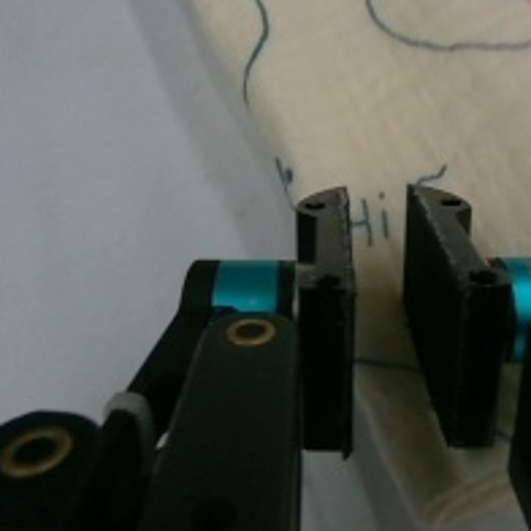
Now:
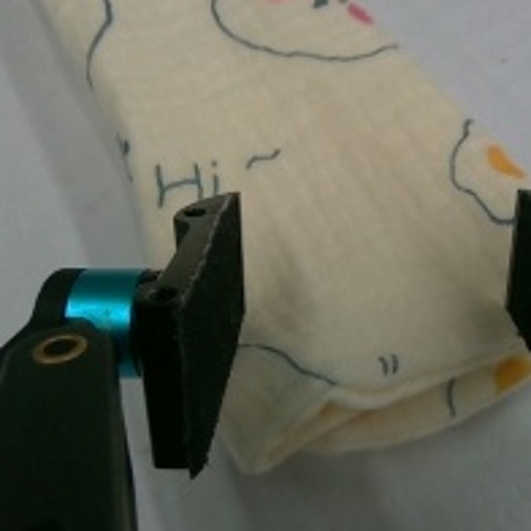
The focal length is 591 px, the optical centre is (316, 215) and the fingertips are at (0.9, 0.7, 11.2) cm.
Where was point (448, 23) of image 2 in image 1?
out of view
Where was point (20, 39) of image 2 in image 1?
[163, 28]
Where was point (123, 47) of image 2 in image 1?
[280, 61]
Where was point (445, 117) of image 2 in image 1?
out of view
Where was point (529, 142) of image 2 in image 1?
out of view
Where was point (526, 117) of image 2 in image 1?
out of view
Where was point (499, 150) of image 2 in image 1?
out of view
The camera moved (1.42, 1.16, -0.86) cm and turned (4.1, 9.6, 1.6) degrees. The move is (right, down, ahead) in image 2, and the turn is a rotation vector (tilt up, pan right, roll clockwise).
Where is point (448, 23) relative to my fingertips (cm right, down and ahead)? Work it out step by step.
Match in image 1: out of view, so can't triangulate
Depth by eye ≈ 16.4 cm
Right of the camera = (x − centre x) × depth ÷ focal length = (448 − 316) × 16.4 ÷ 591 = 3.7 cm
Down from the camera = (y − centre y) × depth ÷ focal length = (23 − 215) × 16.4 ÷ 591 = -5.3 cm
From the fingertips = (right, down, depth) − fingertips = (3.7, -5.3, 16.4) − (0.9, 0.7, 11.2) = (2.8, -6.0, 5.2) cm
Between the fingers? no
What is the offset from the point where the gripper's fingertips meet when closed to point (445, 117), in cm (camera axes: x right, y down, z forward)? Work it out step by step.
Match in image 1: out of view, so can't triangulate
Depth by eye ≈ 13.1 cm
Right of the camera = (x − centre x) × depth ÷ focal length = (445 − 316) × 13.1 ÷ 591 = 2.9 cm
Down from the camera = (y − centre y) × depth ÷ focal length = (117 − 215) × 13.1 ÷ 591 = -2.2 cm
From the fingertips = (right, down, depth) − fingertips = (2.9, -2.2, 13.1) − (0.9, 0.7, 11.2) = (2.0, -2.9, 1.9) cm
Between the fingers? no
